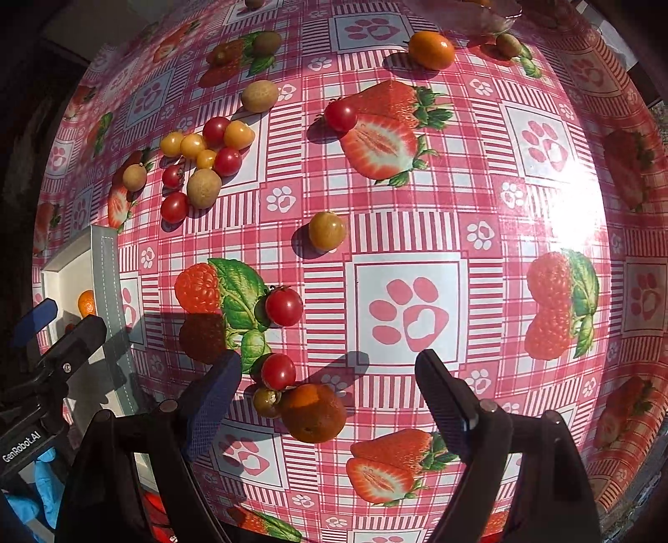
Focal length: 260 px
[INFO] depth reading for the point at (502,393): 5.4 in
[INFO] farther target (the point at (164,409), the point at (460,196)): The point at (460,196)
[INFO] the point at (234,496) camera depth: 7.1 in
